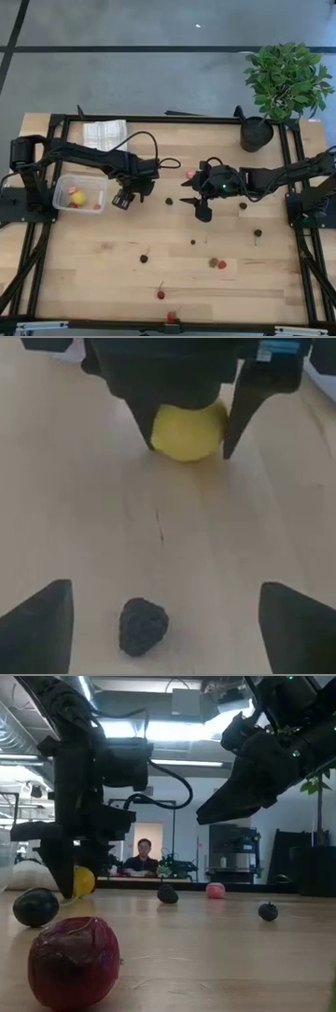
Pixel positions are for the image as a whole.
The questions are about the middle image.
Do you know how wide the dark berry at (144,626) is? Around 2.2 centimetres
